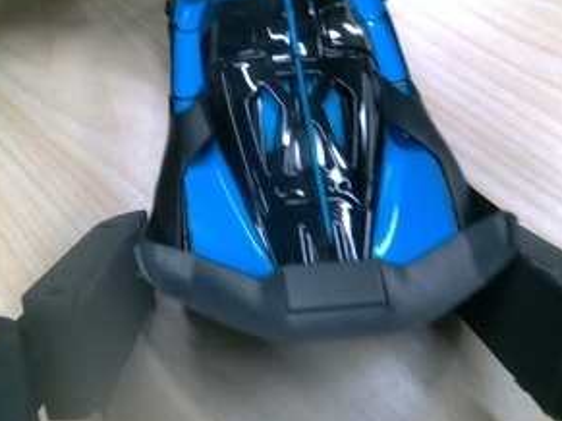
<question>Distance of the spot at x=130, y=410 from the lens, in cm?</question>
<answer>approx. 9.0 cm</answer>
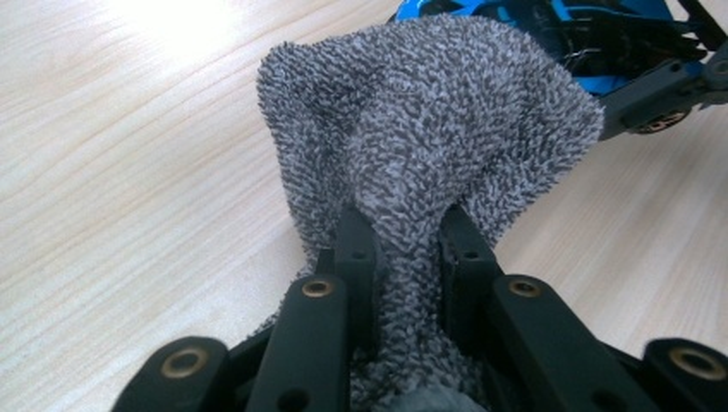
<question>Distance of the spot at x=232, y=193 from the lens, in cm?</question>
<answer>approx. 18.8 cm</answer>
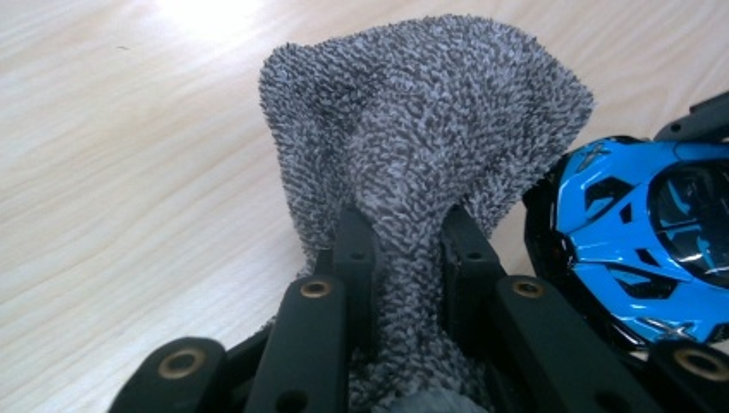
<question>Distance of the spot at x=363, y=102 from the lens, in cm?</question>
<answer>approx. 10.8 cm</answer>
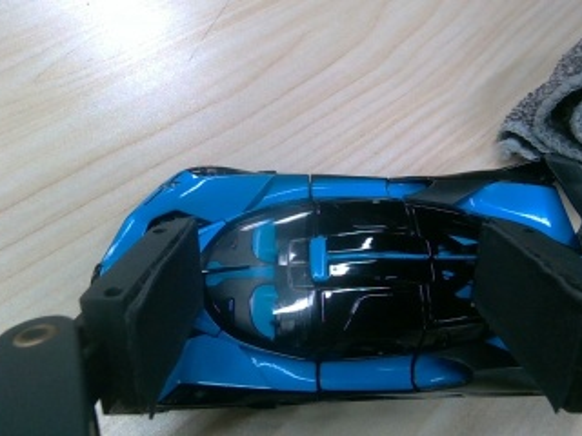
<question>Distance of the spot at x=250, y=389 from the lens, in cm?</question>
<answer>approx. 8.4 cm</answer>
